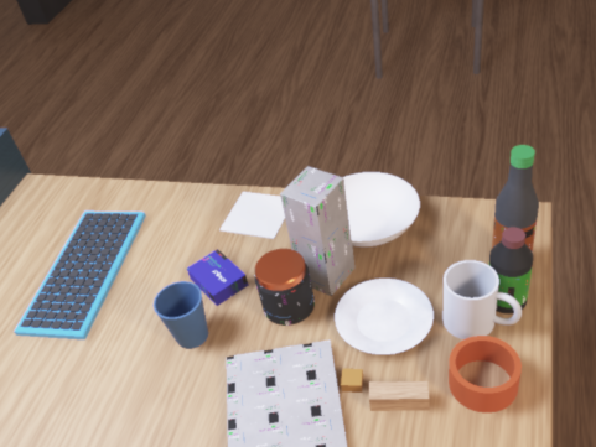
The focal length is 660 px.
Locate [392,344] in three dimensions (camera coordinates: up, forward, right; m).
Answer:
(-0.178, 0.970, 0.138)

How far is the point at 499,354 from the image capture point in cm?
91.2

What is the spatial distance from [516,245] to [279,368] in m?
0.38

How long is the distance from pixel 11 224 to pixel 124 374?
1.648ft

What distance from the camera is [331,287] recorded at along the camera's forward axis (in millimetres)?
1059

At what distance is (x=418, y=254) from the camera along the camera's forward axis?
1110mm

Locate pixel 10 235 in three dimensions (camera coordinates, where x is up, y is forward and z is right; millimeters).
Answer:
(-24, 1307, -571)

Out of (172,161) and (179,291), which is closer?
(179,291)

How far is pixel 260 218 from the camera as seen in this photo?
48.44 inches

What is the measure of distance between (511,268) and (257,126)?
177.4 centimetres

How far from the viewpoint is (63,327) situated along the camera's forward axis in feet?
3.55

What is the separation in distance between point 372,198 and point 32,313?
62.7cm

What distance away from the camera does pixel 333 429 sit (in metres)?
0.88

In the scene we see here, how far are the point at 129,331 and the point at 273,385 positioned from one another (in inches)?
11.10

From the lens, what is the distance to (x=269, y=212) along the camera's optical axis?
4.067 ft

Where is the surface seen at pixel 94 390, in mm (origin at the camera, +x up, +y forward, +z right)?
(-256, 999, -311)

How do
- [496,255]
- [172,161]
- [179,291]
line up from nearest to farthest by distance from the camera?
[496,255], [179,291], [172,161]

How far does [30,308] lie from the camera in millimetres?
1128

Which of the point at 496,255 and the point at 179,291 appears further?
the point at 179,291

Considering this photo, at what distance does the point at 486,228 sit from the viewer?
113.1 cm

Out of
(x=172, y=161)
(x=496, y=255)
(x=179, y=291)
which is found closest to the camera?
(x=496, y=255)

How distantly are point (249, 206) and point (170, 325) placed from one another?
351 millimetres
